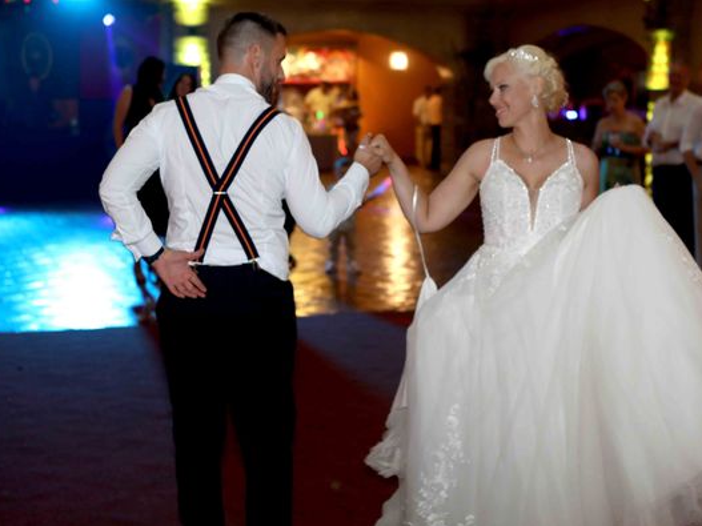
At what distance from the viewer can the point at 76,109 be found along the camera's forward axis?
18.6 meters

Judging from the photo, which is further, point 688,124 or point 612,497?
point 688,124

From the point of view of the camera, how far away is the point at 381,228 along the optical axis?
12838mm

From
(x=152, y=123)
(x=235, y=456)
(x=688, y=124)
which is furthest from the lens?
(x=688, y=124)

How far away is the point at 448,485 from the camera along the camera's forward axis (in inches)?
135

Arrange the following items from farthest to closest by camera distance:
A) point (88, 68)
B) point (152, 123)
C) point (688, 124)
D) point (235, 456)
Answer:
point (88, 68), point (688, 124), point (235, 456), point (152, 123)

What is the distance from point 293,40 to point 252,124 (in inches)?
841

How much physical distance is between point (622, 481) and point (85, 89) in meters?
16.6

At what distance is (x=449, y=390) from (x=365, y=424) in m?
1.63

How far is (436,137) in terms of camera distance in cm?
2273

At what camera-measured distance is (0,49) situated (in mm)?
18229

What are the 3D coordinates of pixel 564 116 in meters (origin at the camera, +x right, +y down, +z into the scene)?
(3.76, -2.59, 20.23)

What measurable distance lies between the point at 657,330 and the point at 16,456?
104 inches

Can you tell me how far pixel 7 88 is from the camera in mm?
18342

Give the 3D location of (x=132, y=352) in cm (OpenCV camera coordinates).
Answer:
(-124, 51, 654)

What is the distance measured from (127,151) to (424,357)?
1.15 metres

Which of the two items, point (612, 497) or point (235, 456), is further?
point (235, 456)

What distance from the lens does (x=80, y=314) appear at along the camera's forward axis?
7.65m

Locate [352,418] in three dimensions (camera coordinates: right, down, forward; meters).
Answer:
(0.01, 0.70, 5.15)

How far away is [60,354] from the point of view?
6.48 metres

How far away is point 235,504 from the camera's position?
4.08 metres

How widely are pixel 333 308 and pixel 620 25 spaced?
1023cm

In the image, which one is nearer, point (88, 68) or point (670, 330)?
point (670, 330)
